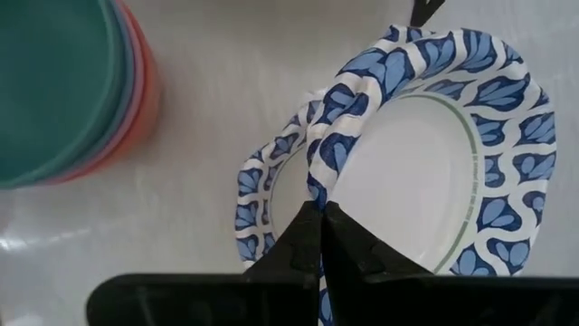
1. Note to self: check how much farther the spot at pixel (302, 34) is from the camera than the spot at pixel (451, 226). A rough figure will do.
11cm.
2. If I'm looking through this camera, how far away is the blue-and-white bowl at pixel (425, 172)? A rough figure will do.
17cm.
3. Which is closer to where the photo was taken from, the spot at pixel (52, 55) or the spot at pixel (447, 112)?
The spot at pixel (447, 112).
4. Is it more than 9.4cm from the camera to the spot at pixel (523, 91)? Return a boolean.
True
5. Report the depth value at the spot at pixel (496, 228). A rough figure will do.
17cm.
